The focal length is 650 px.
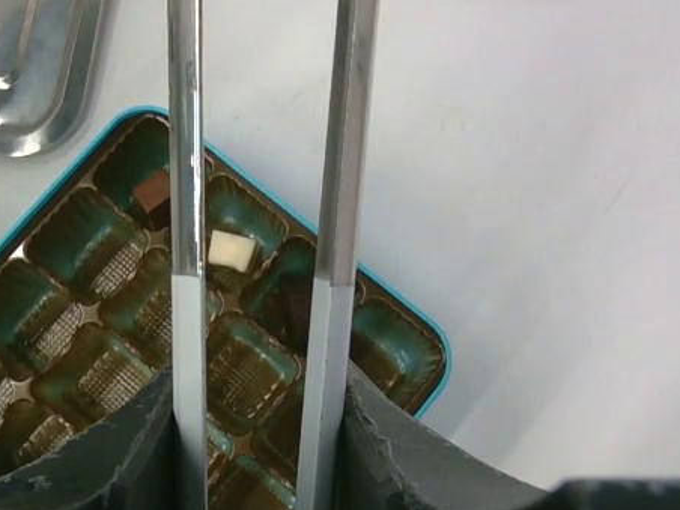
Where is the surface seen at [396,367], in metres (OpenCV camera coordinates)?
(0.025, 0.053, 0.305)

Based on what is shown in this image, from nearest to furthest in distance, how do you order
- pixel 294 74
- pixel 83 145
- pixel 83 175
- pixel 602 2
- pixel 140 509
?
pixel 140 509, pixel 83 175, pixel 83 145, pixel 294 74, pixel 602 2

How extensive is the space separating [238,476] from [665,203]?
260 millimetres

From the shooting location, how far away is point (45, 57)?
343 mm

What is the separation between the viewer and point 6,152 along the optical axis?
322 mm

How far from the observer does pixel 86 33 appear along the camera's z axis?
34.1 cm

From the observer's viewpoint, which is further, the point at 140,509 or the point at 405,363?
the point at 405,363

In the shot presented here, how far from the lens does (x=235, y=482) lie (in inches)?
11.67

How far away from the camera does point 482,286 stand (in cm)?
34.1

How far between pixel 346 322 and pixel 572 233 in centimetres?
27.5

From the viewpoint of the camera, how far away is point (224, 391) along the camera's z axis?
30.5cm

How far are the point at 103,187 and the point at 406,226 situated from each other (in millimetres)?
153

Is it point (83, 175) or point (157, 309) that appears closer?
point (83, 175)

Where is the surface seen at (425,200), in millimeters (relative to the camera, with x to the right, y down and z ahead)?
(43, -28, 348)

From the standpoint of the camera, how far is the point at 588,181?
1.180ft

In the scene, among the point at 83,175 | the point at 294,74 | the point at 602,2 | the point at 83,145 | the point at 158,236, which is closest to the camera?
the point at 83,175

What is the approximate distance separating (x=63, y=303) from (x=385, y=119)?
0.624 feet

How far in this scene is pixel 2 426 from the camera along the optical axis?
26.7 centimetres

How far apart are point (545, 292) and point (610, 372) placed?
5.0 cm

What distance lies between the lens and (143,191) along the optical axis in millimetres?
293

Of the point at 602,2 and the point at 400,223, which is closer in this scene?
the point at 400,223

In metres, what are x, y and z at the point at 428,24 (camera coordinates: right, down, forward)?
(0.047, -0.126, 0.371)

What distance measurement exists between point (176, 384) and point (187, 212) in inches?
1.09
